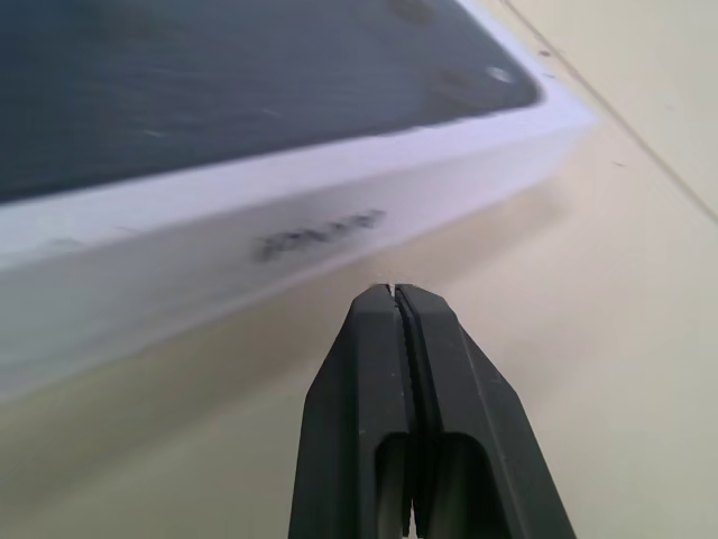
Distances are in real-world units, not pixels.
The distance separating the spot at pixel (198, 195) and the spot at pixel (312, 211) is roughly 23 millimetres.
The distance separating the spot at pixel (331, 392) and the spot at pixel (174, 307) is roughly 42 millimetres.
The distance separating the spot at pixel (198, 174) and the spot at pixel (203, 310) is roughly 33 millimetres.
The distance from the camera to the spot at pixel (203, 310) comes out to 96 millimetres.
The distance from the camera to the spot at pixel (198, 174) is 77 millimetres.
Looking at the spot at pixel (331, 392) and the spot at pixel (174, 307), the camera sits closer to the spot at pixel (331, 392).
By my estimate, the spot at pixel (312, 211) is 89 millimetres from the camera.
